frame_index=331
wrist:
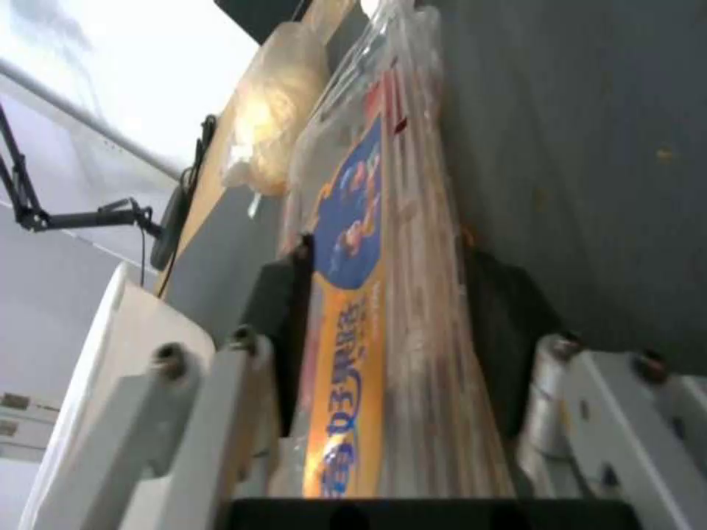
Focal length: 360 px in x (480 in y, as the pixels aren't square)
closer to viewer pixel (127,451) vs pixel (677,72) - Pixel (127,451)
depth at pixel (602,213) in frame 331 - 115 millimeters
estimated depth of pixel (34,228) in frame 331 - 762 millimeters
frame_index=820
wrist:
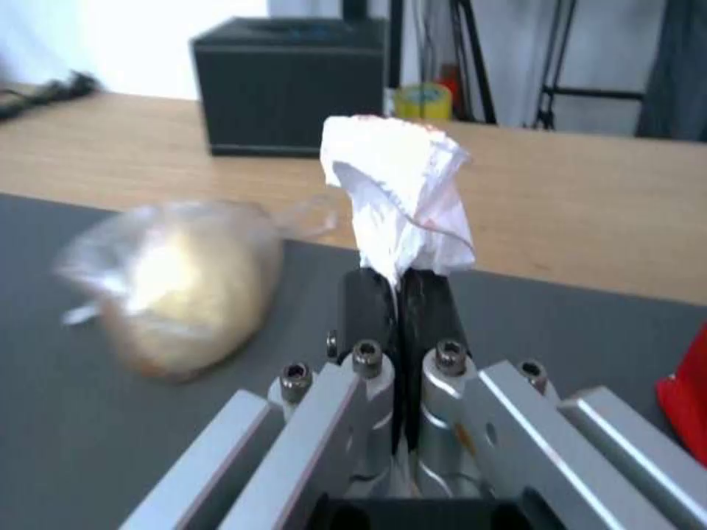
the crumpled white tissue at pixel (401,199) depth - 113 millimeters
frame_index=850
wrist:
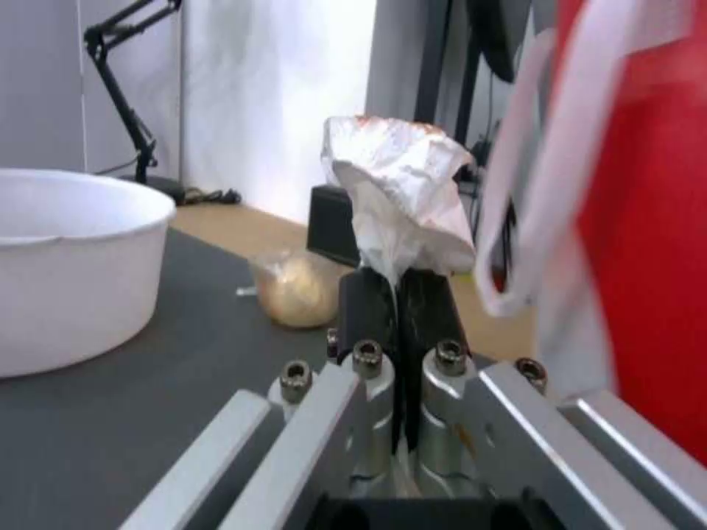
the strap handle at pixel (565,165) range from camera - 142 millimeters
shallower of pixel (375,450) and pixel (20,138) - Pixel (375,450)
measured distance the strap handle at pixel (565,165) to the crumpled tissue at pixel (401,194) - 77 millimeters
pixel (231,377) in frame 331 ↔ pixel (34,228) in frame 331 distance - 957 millimeters
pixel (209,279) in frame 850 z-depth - 496 millimeters
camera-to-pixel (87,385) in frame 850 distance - 292 millimeters
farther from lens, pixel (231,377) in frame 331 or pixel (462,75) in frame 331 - Pixel (462,75) in frame 331
